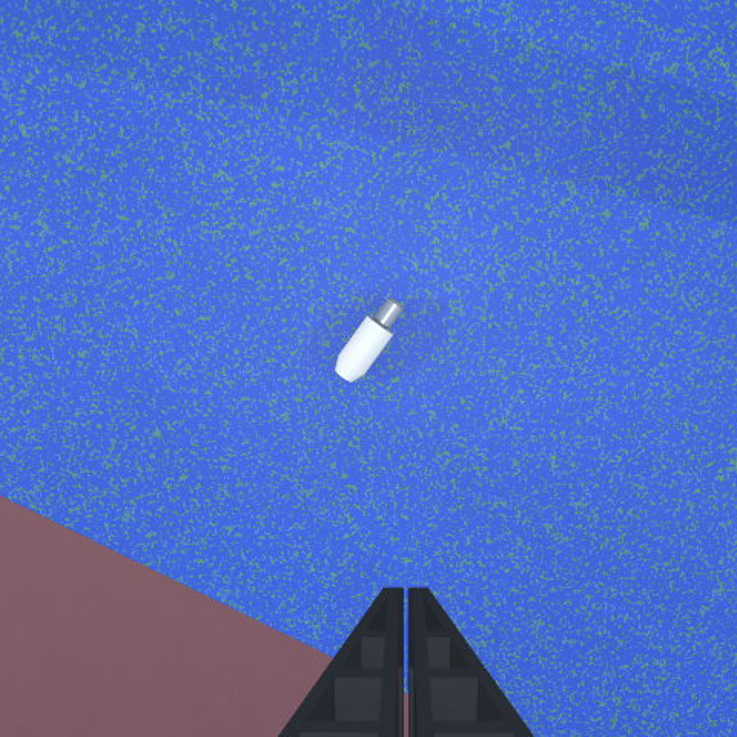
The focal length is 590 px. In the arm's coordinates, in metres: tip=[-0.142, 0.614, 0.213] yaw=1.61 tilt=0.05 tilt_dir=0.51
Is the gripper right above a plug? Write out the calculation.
Plug: pixel (367, 341)
Where the gripper would land: (397, 420)
Error right in the image ≈ -0.013 m
Error up in the image ≈ 0.044 m
Image right, in the arm's axes = (cos(yaw), sin(yaw)) = (cos(1.61), sin(1.61)) = (-0.039, 0.999)
Image up, in the arm's axes = (-sin(yaw), cos(yaw)) = (-0.999, -0.039)
Move = error right × image right + error up × image up = -0.013 × (-0.039, 0.999) + 0.044 × (-0.999, -0.039) = (-0.043, -0.015) m
Goal = tip + move = (-0.142, 0.614) + (-0.043, -0.015) = (-0.185, 0.599) m
Distance to move = √((-0.043)² + (-0.015)²) = 0.046 m
Lined up (within 0.02 m)? 0.046 ≥ 0.02, so no
